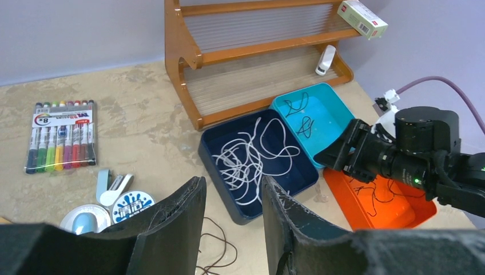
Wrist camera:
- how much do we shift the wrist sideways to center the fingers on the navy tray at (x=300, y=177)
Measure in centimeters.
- right 12.5 cm
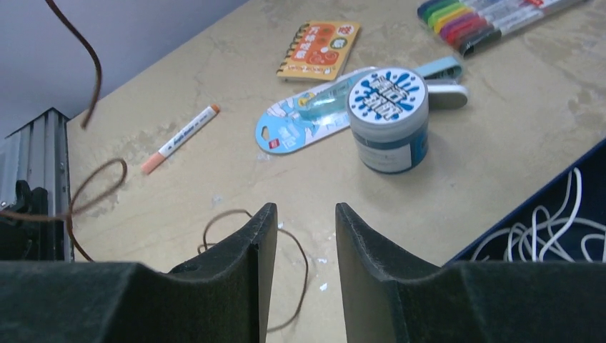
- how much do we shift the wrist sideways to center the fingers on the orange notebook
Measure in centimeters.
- right 1.5 cm
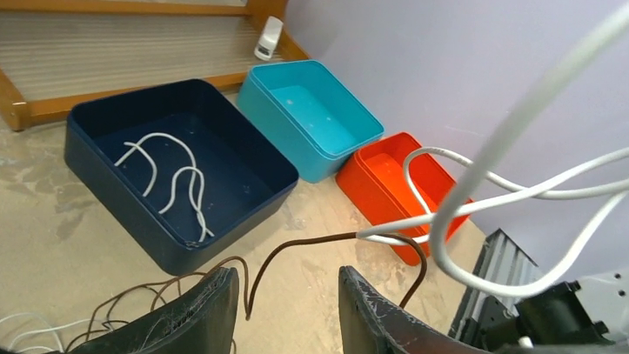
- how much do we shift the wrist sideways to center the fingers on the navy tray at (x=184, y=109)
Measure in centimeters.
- left 15.2 cm
